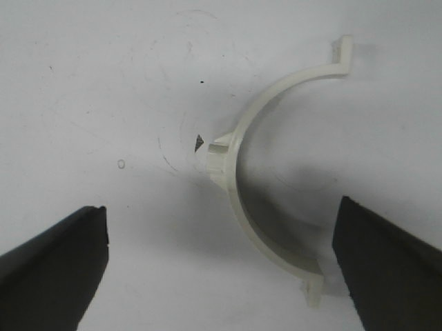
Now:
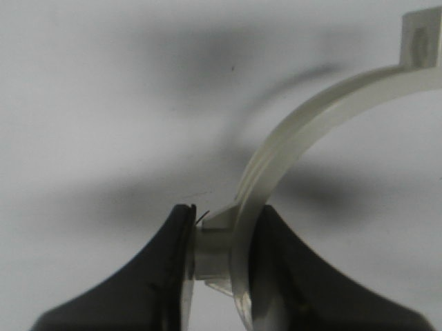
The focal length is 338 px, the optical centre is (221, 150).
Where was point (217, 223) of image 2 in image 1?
moved
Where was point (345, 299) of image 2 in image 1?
on the gripper
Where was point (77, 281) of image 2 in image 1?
out of view
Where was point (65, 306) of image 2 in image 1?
on the gripper
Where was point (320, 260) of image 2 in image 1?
on the gripper
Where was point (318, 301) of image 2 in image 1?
on the gripper
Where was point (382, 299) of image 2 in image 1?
on the gripper
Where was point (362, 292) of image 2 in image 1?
on the gripper
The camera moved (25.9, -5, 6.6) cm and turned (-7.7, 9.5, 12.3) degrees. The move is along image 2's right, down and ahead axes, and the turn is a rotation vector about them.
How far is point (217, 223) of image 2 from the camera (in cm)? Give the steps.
Match in image 1: it moved, so can't triangulate
Depth ≈ 11.6 cm
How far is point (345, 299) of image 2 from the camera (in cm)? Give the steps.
Match in image 1: it moves with the camera, so can't triangulate
Depth ≈ 6.6 cm
